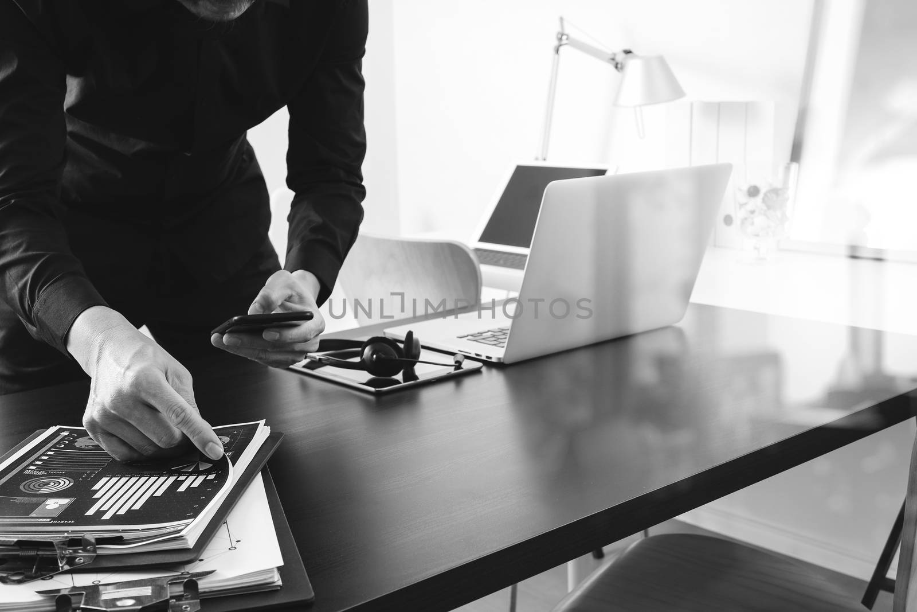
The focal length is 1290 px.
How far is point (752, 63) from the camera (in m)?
2.722
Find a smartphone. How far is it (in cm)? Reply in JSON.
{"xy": [262, 321], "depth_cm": 141.8}
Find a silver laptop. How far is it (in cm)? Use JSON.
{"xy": [597, 265], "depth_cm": 164.5}
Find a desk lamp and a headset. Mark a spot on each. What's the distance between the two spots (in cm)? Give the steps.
Desk lamp: at (633, 80), depth: about 273.3 cm
Headset: at (375, 355), depth: about 155.9 cm
Gap across the image: about 71.3 cm
Depth gap = 273.3 - 155.9 = 117.4 cm
Distance = sqrt(gap across the image^2 + depth gap^2) = sqrt(71.3^2 + 117.4^2) = 137.4 cm
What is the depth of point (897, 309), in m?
2.410
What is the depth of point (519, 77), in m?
3.496
